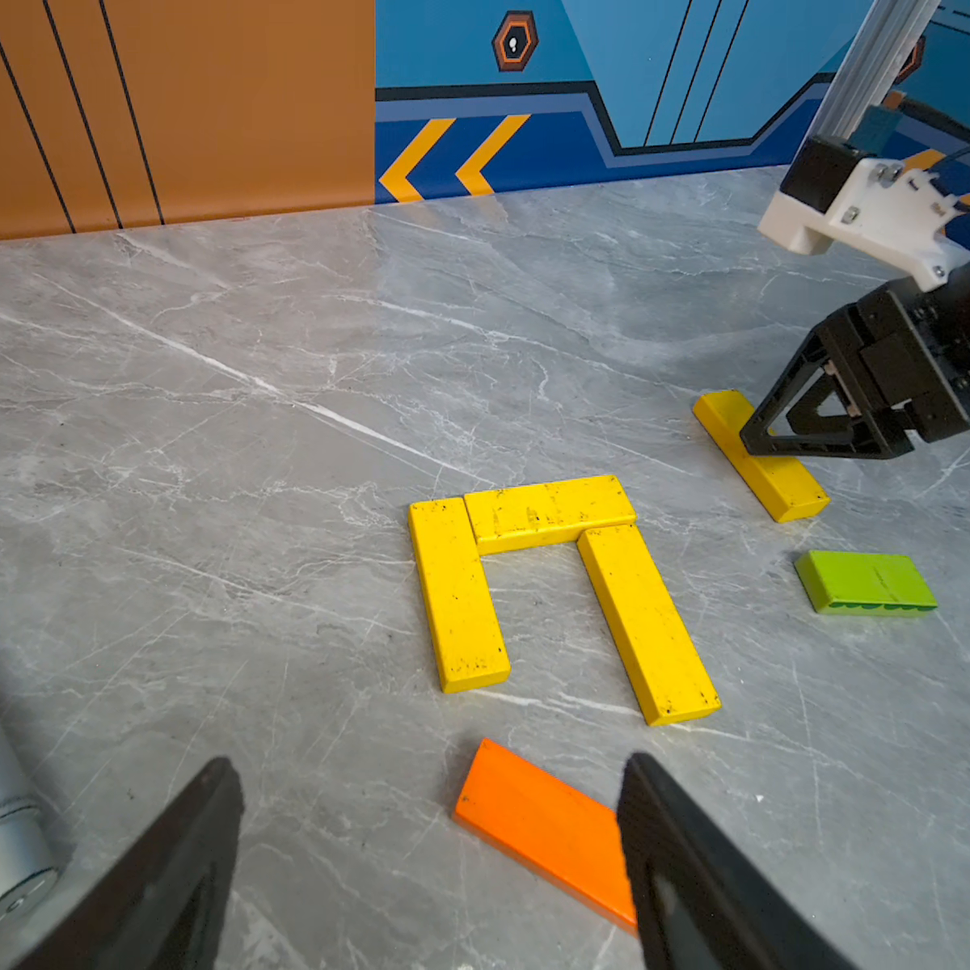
Q: For the gripper to line up with the orange bar, what vertical move in the end effector's frame is needed?
1. up by 11.1 centimeters 2. down by 11.1 centimeters
A: 2
Q: How far does the hand need to go straight ahead to be even with the orange bar?
1. 6.3 centimeters 2. 4.1 centimeters 3. 9.7 centimeters 4. 14.8 centimeters
A: 1
